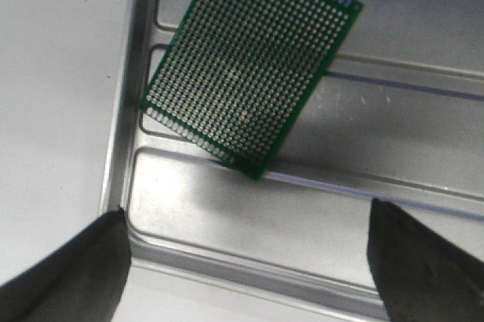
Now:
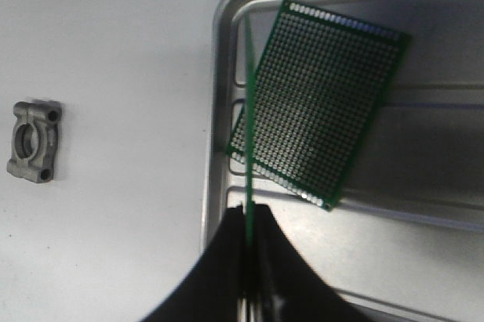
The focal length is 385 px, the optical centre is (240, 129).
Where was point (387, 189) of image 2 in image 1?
[318, 161]
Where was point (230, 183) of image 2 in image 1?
[140, 143]
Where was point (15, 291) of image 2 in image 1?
out of view
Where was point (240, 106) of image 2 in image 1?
[161, 52]
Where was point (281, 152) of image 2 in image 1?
[209, 113]
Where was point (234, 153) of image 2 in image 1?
[150, 109]
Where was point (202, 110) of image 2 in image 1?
[108, 53]
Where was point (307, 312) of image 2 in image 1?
on the gripper
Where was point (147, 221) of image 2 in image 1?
[18, 184]
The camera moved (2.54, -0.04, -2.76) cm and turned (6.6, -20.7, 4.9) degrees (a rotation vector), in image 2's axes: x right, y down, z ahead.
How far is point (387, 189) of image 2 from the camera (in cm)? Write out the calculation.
Match in image 1: (318, 161)
Lens distortion: small
With the camera's turn undone = (318, 161) rotated by (-6.6, 20.7, -4.9) degrees = (490, 201)
Shift in x = 490 − 387 = 103 px
Pixels from centre = 490 − 240 = 250 px
Depth = (focal length × move right − pixels from centre × move ahead) / shift = (385 × 2.54 − 250 × (-2.76)) / 103 = (977.9 − (-690)) / 103 = 1667.9 / 103 = 16.2 cm
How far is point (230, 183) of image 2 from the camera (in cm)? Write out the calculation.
Match in image 1: (140, 143)
Lens distortion: small
With the camera's turn undone = (140, 143) rotated by (-6.6, 20.7, -4.9) degrees = (285, 190)
Shift in x = 285 − 230 = 55 px
Pixels from centre = 285 − 240 = 45 px
Depth = (focal length × move right − pixels from centre × move ahead) / shift = (385 × 2.54 − 45 × (-2.76)) / 55 = (977.9 − (-124.2)) / 55 = 1102.1 / 55 = 20.0 cm
